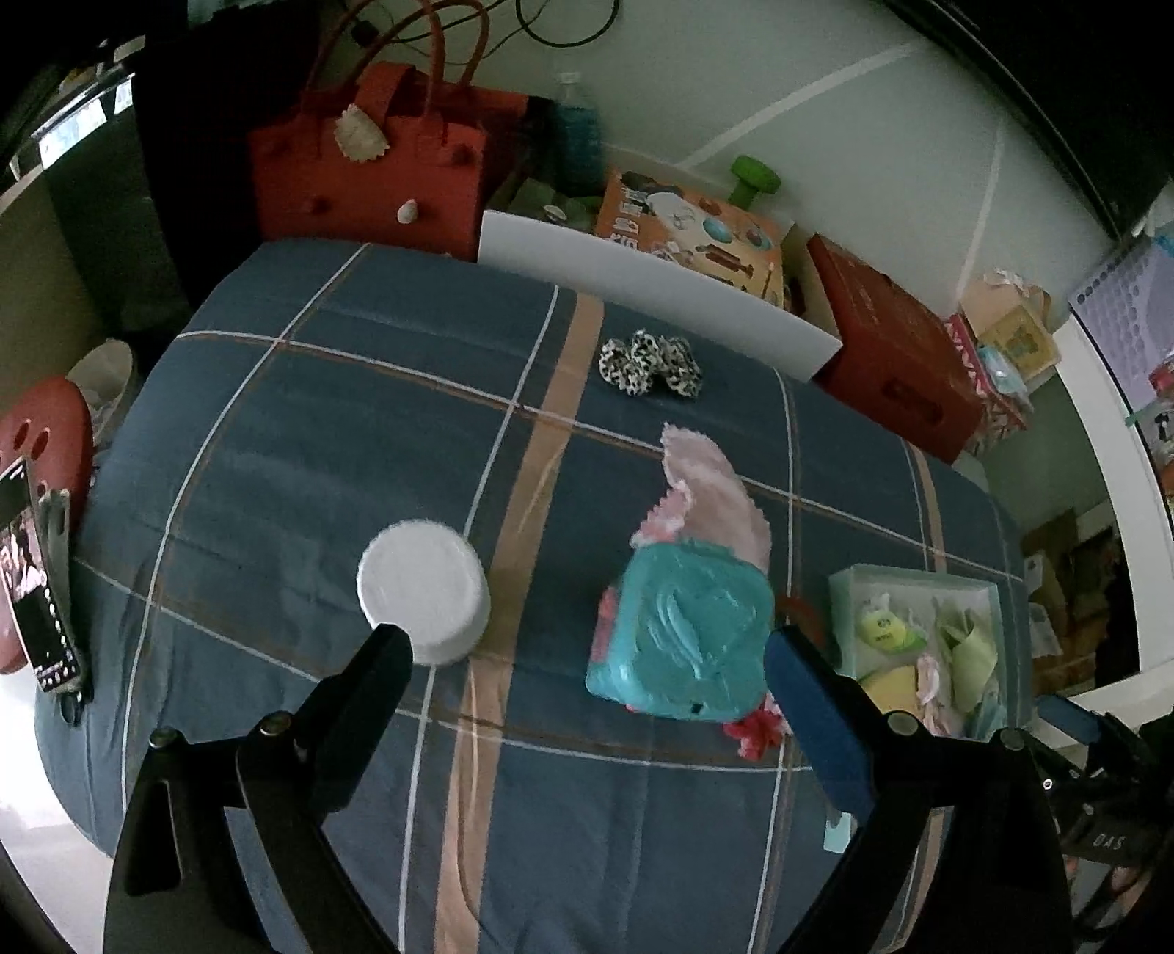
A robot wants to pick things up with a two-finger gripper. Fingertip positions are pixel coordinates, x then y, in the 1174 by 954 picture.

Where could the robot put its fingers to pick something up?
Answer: [[612, 332], [649, 413]]

